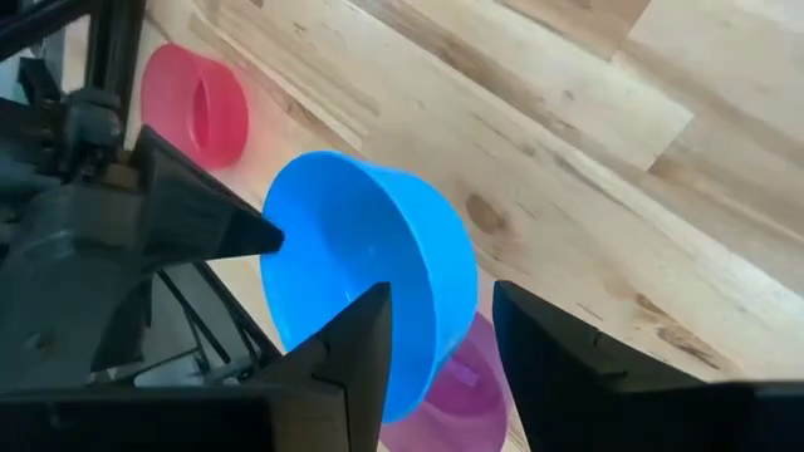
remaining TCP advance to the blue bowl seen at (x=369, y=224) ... 9.4 centimetres
